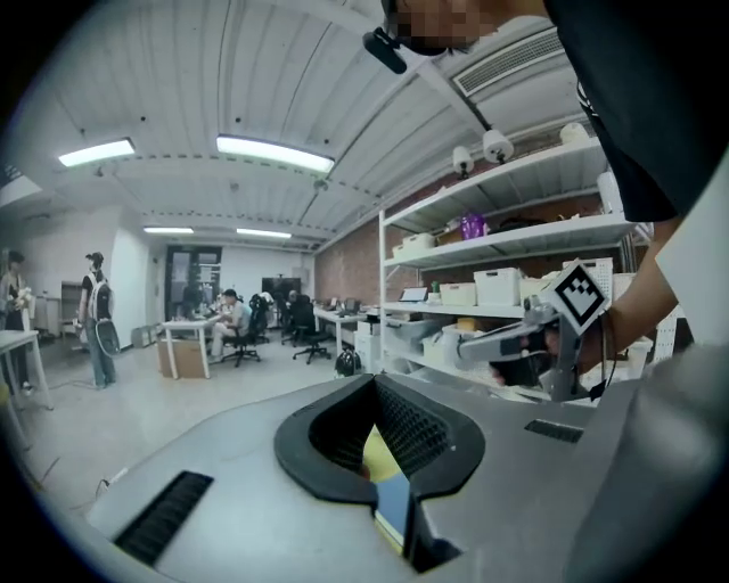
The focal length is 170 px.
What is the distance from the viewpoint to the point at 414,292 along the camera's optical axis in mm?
1805

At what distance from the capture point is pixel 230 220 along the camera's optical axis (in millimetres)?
2738

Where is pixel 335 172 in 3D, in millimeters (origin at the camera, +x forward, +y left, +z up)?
(2157, 486, 1643)

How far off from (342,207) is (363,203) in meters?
0.432

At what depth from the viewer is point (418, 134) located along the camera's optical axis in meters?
1.585

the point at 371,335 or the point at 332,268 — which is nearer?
the point at 371,335

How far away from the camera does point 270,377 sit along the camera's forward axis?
2350mm

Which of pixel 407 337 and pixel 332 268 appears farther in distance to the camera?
pixel 332 268

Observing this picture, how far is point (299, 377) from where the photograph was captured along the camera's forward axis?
7.994ft

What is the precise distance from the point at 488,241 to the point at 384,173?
202.7 centimetres

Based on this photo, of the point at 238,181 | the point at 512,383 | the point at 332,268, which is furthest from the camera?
the point at 332,268

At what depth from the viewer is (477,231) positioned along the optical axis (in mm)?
1046

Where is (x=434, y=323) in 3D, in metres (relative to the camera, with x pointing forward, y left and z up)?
(1.566, -0.615, -0.341)

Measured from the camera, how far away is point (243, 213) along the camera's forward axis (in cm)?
266.1

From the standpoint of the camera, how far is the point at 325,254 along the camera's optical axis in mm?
4580

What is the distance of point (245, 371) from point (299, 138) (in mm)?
3514

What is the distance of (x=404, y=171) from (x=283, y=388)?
11.837 ft
